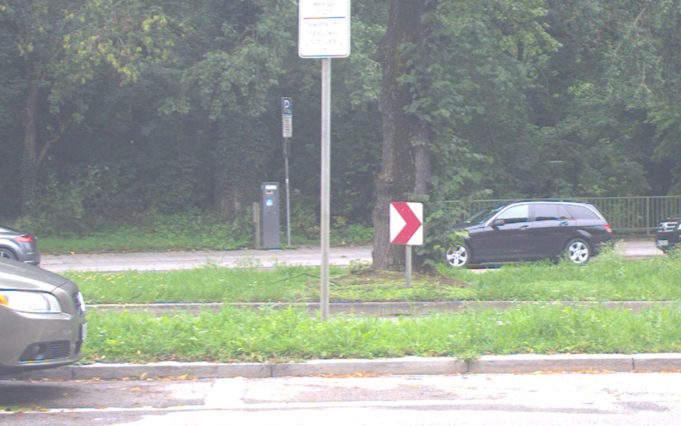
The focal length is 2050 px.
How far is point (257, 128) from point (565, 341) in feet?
122

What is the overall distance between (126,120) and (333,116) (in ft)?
17.5

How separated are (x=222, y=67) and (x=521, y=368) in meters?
34.9

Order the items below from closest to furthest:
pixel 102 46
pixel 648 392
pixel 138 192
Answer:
1. pixel 648 392
2. pixel 102 46
3. pixel 138 192

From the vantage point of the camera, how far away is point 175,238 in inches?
1994

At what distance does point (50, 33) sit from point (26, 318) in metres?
36.0

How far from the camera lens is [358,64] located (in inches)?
1932

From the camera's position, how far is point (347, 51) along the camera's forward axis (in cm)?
4814

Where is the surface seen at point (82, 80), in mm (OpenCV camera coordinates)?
(-6070, -3095, 48582)

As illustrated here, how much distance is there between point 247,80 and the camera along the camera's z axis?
4786 cm

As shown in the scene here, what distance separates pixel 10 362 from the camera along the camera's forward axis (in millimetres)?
12873

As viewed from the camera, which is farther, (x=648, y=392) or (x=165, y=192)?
(x=165, y=192)

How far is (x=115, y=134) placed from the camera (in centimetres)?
5567

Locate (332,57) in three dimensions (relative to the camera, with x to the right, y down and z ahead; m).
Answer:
(-0.20, -3.76, 50.22)

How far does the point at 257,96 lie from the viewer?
171 ft

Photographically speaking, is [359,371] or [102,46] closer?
[359,371]

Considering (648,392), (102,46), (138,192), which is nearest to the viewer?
(648,392)

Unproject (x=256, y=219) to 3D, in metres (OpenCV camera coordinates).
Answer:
(-2.15, 0.16, 52.25)

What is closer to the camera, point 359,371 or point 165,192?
point 359,371

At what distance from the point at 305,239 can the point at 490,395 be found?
36.6 metres

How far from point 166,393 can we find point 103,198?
37.1m

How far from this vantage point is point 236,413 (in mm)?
13324

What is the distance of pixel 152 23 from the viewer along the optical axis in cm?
4845
